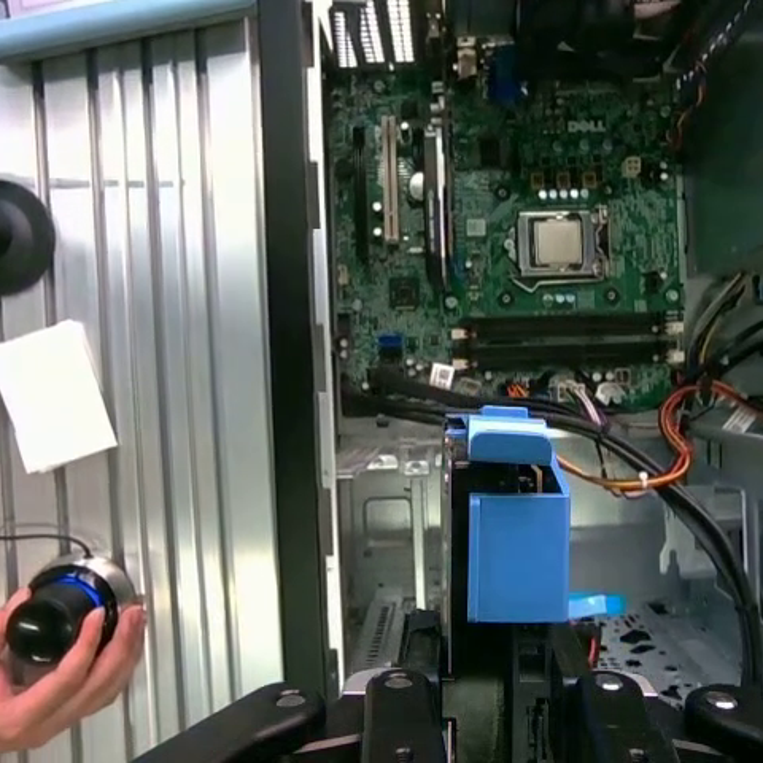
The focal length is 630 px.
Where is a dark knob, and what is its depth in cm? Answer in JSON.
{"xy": [43, 628], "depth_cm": 40.5}
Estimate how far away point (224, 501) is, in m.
0.46
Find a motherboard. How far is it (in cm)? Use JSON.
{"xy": [506, 218], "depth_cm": 44.3}
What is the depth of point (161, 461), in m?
0.46
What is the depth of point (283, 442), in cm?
28.5
